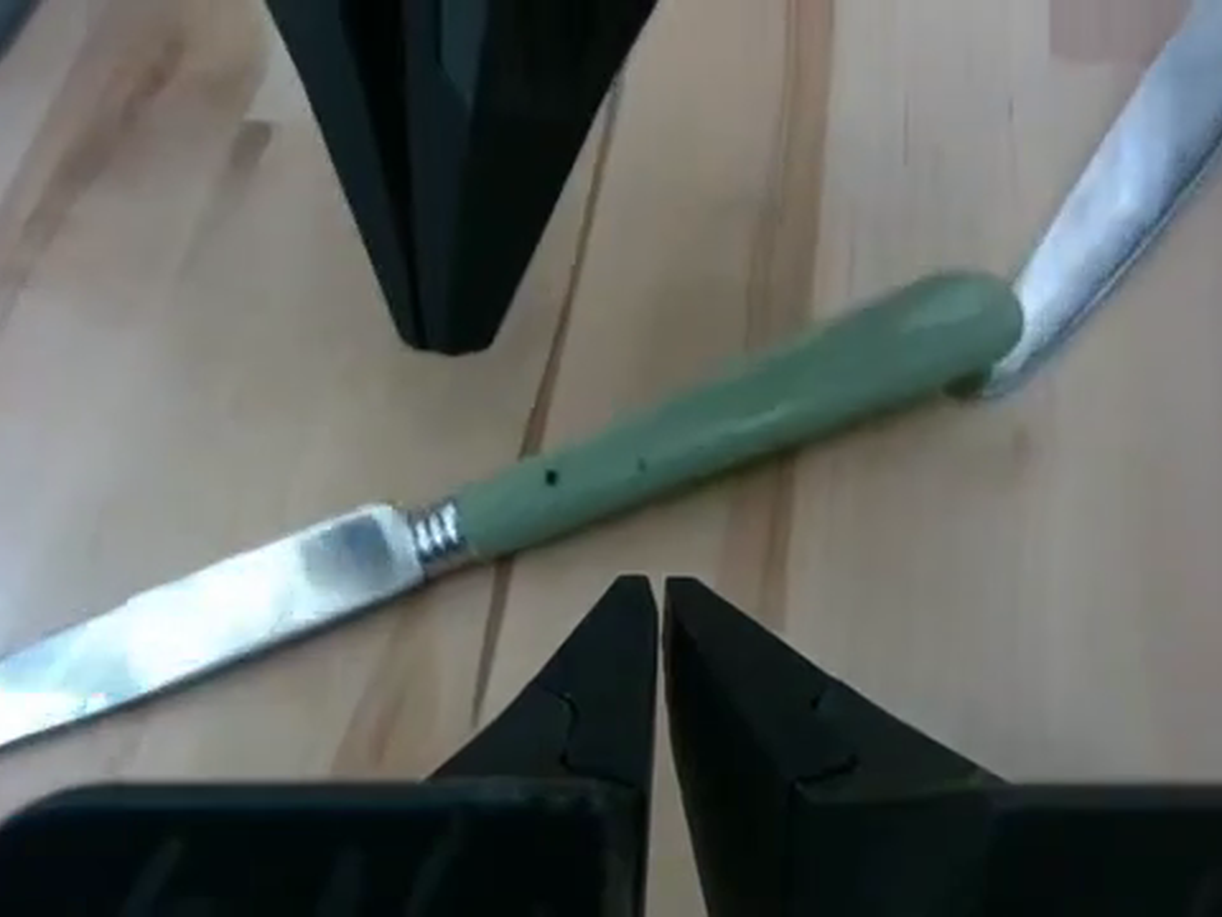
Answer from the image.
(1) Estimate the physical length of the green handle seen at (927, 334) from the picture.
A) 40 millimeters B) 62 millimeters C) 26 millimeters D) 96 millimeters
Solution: D)
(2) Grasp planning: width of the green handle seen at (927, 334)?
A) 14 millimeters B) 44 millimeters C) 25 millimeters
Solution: A)
